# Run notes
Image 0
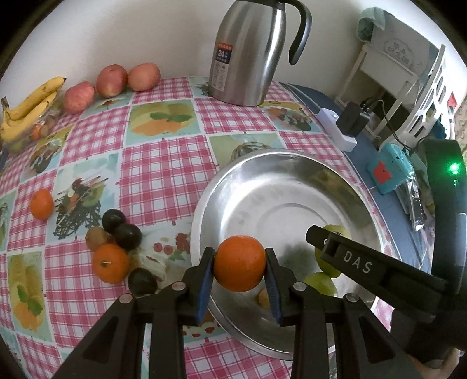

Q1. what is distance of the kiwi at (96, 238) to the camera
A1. 126 millimeters

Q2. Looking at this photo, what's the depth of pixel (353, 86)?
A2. 430 millimeters

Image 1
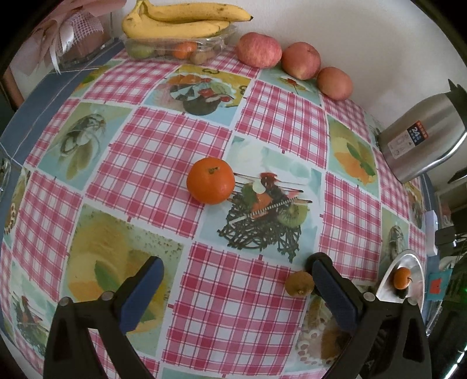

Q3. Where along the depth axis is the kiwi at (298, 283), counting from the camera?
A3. 134 millimeters

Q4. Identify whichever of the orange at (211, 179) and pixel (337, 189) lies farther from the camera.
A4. pixel (337, 189)

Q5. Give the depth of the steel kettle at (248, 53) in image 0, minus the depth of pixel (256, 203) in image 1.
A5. 47 millimeters

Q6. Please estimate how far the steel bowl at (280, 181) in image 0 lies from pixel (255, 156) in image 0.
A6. 50 millimeters

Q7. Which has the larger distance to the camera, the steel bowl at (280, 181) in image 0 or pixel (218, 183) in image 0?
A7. the steel bowl at (280, 181) in image 0

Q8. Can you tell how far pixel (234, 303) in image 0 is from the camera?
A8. 138 millimeters

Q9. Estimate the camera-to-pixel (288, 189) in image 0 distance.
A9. 219 millimeters

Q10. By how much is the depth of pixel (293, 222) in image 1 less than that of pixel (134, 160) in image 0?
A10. 28 millimeters

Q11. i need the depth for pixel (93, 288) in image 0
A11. 119 millimeters

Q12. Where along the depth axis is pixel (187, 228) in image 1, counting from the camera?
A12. 148 millimeters

